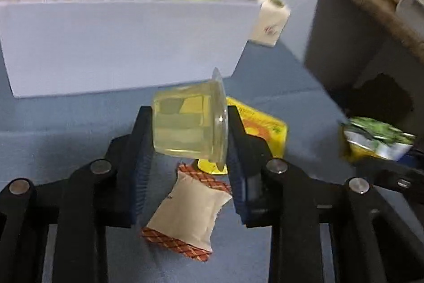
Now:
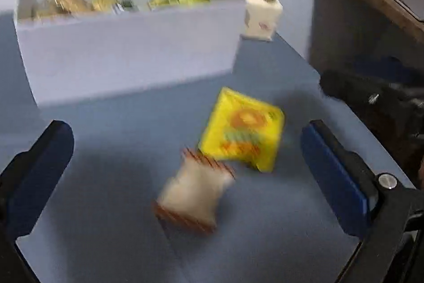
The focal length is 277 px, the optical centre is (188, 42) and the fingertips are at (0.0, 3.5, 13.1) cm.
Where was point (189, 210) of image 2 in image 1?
[183, 235]
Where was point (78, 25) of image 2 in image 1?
[69, 7]
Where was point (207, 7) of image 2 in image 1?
[217, 3]
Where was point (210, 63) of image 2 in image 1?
[212, 66]
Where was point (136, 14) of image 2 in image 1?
[137, 2]
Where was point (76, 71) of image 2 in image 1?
[62, 61]
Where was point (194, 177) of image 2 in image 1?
[190, 198]
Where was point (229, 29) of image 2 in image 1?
[238, 29]
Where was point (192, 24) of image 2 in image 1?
[199, 20]
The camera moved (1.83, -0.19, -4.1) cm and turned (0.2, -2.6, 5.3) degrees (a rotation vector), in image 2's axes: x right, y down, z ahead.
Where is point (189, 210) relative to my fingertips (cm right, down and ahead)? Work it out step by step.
In image 1: (183, 235)
Lens distortion: too large to triangulate
Estimated depth ~ 22.2 cm
Right of the camera ~ 0.0 cm
Down from the camera ~ 15.5 cm
From the fingertips = (right, down, depth) - fingertips = (0.0, 15.5, 22.2) - (0.0, 3.5, 13.1) = (0.0, 12.0, 9.1) cm
Between the fingers? no
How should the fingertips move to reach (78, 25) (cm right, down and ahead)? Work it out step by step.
In image 1: (69, 7)
Lens distortion: too large to triangulate
Estimated depth ~ 26.8 cm
Right of the camera ~ -11.3 cm
Down from the camera ~ -1.7 cm
From the fingertips = (right, down, depth) - fingertips = (-11.3, -1.7, 26.8) - (0.0, 3.5, 13.1) = (-11.3, -5.2, 13.7) cm
Between the fingers? no
